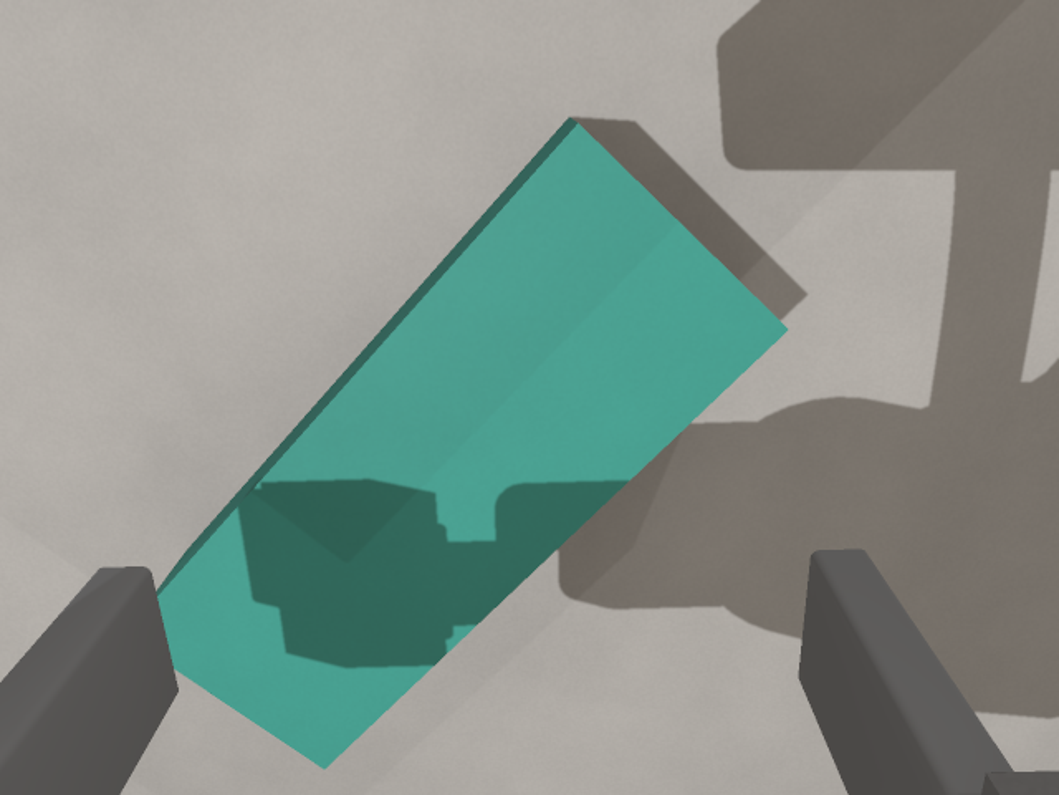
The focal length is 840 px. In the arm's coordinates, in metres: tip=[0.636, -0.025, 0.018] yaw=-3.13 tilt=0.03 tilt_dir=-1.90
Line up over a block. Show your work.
Block: at (460, 449)
Where the gripper would land: (491, 529)
Gap right in the picture ~ -0.004 m
Gap up in the picture ~ 0.015 m
Picture right, in the arm's axes = (cos(yaw), sin(yaw)) = (cos(-3.13), sin(-3.13)) = (-1.000, -0.012)
Picture up, in the arm's axes = (-sin(yaw), cos(yaw)) = (0.012, -1.000)
Move = gap right * picture right + gap up * picture up = -0.004 * (-1.000, -0.012) + 0.015 * (0.012, -1.000) = (0.004, -0.015) m
Goal = tip + move = (0.636, -0.025) + (0.004, -0.015) = (0.640, -0.040) m
Distance to move = sqrt(0.004**2 + (-0.015)**2) = 0.016 m
Lined up before the move (within 0.02 m)? 0.016 < 0.02, so yes
